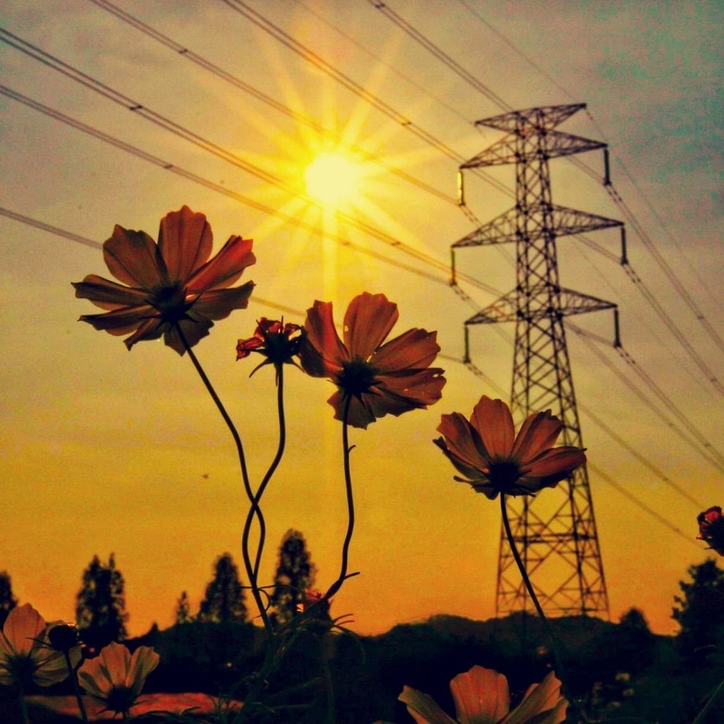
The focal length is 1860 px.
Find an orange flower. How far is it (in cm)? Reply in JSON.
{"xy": [167, 281], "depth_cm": 74.9}
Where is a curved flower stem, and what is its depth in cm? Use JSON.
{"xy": [243, 472], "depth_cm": 66.6}
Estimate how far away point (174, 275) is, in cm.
74.8
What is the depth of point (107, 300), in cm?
77.0
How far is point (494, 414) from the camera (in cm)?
79.7
